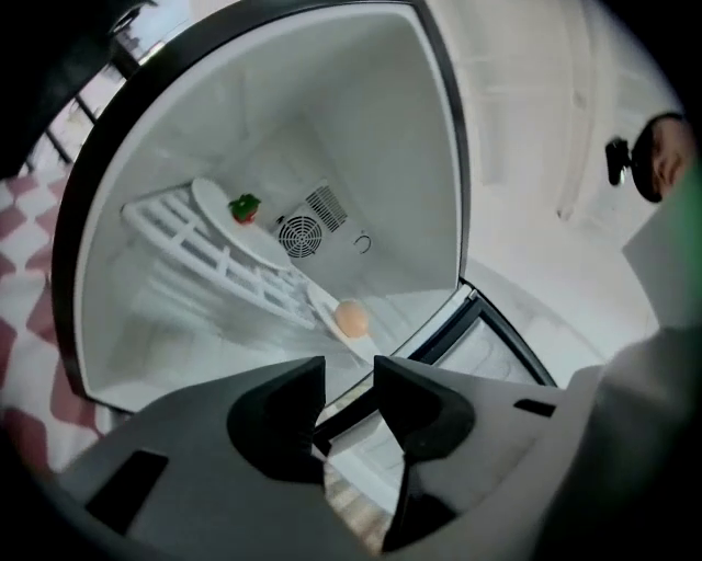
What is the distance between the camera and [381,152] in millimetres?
159

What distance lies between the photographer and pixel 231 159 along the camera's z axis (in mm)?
165

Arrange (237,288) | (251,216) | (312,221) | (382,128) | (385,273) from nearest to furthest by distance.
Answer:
(237,288) < (382,128) < (251,216) < (312,221) < (385,273)

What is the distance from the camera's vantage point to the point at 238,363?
25.5 centimetres

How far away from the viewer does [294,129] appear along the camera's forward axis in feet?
0.620

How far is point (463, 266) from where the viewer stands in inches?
9.41

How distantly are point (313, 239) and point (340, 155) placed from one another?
15.2cm

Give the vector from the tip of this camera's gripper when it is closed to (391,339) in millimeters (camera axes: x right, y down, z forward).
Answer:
(66, 59, 182)

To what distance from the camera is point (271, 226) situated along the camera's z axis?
25.4 centimetres

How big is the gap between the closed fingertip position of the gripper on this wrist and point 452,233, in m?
0.172

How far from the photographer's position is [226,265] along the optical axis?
0.103 m

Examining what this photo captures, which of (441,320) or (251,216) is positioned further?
(441,320)

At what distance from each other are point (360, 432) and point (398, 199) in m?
0.382

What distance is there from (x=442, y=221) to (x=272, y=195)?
0.246m

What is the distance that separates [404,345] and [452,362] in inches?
3.51

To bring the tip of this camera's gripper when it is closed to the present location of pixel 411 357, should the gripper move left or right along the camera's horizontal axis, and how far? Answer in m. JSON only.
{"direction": "right", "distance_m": 0.096}

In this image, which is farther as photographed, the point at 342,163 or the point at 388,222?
the point at 388,222

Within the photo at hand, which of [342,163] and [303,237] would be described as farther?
[303,237]

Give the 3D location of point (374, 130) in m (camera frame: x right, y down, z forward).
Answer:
(0.024, -0.154, 0.137)

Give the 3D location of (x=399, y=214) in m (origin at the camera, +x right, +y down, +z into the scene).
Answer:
(0.073, -0.098, 0.236)

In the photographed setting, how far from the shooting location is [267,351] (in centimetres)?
34.6

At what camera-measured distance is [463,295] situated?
0.889 ft

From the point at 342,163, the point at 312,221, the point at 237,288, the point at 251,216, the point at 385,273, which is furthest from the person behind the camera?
the point at 385,273

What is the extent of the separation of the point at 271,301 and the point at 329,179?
0.770 feet

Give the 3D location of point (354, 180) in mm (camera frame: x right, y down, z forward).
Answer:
(6, -164, 251)

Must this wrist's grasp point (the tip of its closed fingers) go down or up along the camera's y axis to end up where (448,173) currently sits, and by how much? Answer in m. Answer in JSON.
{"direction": "up", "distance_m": 0.147}

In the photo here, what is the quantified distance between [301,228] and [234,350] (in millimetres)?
267
